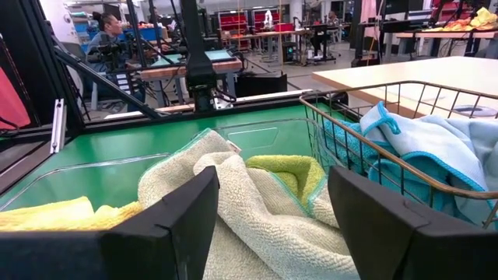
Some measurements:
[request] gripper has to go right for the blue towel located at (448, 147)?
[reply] Yes
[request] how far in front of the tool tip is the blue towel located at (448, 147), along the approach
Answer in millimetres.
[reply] That'd be 120 mm.
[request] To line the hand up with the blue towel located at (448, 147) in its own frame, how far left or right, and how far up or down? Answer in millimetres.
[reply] Move 176 mm right and 32 mm down.
